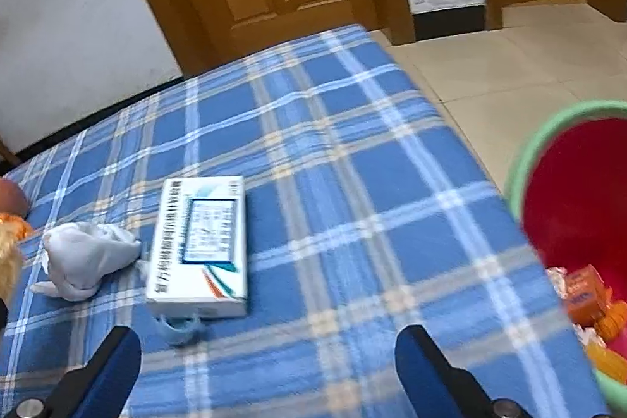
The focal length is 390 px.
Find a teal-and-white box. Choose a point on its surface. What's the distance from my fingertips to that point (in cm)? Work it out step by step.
Where the fingertips would meet: at (269, 334), depth ≈ 12.9 cm
Teal-and-white box: at (200, 240), depth ≈ 20.5 cm
Ahead = object depth - fingertip depth = 20.5 - 12.9 = 7.6 cm
Right of the fingertips ≈ -3.6 cm
Down from the fingertips ≈ -3.0 cm
Straight-line distance = √(ahead² + right² + down²) = √(7.6² + (-3.6)² + (-3.0)²) = 8.9 cm
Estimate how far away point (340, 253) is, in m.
0.200
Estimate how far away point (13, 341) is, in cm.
24.0
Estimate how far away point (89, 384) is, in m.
0.081
